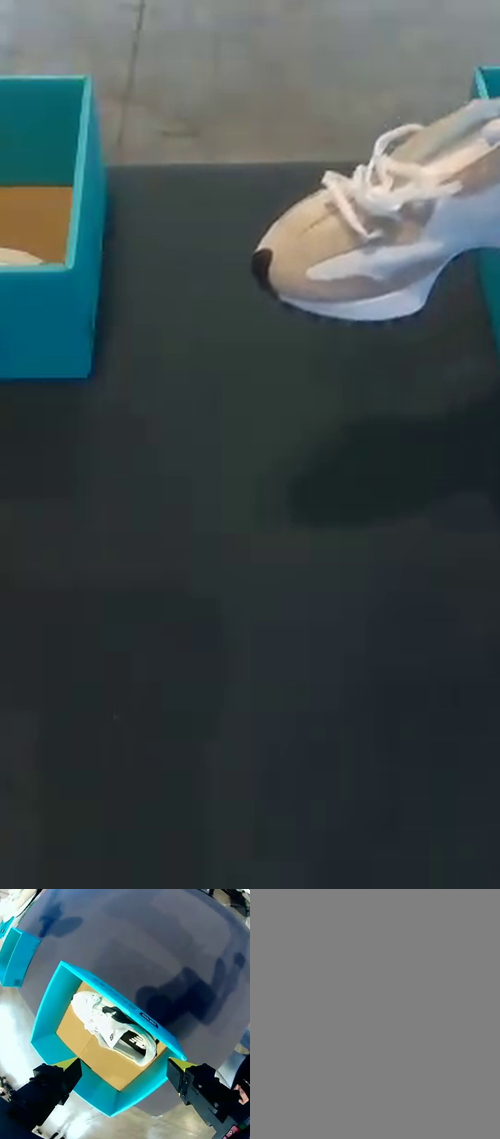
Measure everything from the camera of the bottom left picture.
The white shoe @ <109, 1028>: less than 40 centimeters from camera? Answer yes or no.
yes
Report the depth value at pixel <175, 965>. (in centimetres) A rough figure will do.
33
What's the depth to pixel <93, 1005>? (in centimetres) A rough figure will do.
30
For this image, is the camera closer to pixel <110, 1028> or not, when compared with pixel <147, 968>? Answer yes or no.
yes
What's the camera's distance to pixel <52, 1061>? (in centimetres) A rough figure will do.
32
Depth order question: does pixel <89, 1106> come after pixel <200, 1010> going away from the camera? Answer yes or no.
yes
What's the straight distance from pixel <175, 965> over to pixel <147, 968>? (in centimetres) A rough figure will do.
9
How far is it from the white shoe @ <109, 1028> over to pixel <89, 1106>? (in centimetres) A rough figure will do.
198
